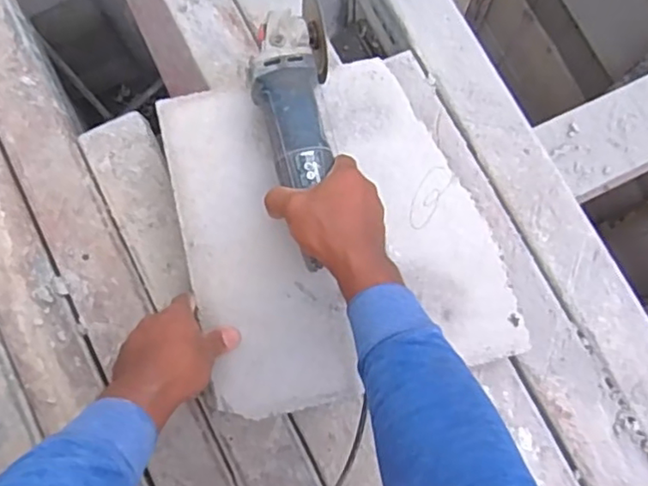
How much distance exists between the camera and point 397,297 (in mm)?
484

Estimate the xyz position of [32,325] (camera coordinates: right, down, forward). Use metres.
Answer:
(-0.317, 0.090, 0.669)

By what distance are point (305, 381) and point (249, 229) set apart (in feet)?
0.540

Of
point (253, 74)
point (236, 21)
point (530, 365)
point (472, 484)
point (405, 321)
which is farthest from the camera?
point (236, 21)

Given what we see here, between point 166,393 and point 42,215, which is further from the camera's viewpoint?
point 42,215

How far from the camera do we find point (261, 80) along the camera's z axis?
1.970 feet

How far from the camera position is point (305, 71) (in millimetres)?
614

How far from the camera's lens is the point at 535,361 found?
2.180ft

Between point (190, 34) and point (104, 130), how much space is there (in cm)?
15.6

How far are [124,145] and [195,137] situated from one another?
11.1 cm

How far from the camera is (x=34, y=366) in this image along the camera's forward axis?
2.168 ft

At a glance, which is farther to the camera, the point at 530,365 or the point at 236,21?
the point at 236,21

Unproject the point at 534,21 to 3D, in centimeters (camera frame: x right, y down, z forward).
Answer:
(84.9, -89.2, 246.4)

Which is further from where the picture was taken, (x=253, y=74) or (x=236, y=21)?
(x=236, y=21)

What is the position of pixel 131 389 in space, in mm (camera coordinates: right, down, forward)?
(-145, 111, 465)

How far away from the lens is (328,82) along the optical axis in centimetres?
67.7

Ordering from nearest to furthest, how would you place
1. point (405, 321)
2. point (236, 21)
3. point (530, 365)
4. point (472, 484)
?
point (472, 484), point (405, 321), point (530, 365), point (236, 21)

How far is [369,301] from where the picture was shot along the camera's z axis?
1.583ft

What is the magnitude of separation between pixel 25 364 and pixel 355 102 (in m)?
0.456

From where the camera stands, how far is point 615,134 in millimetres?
773

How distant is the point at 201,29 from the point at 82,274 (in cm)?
32.2

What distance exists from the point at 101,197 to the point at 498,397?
0.493m

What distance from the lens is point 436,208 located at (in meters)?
0.653
